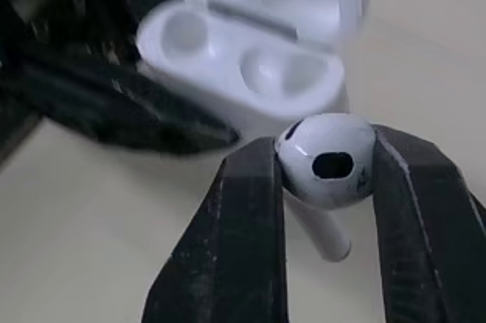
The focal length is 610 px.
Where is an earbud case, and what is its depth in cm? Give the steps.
Position in the image: (266, 11)
Opposite edges: (159, 6), (336, 53)
Span in the image = sqrt((336 - 159)^2 + (53 - 6)^2) = 183 px
True span ≈ 4.4 cm
Depth = focal length * true span / span in the image = 610 * 4.4 / 183 = 14.7 cm
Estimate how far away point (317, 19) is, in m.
0.133
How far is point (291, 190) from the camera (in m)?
0.097
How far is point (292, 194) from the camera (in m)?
0.098
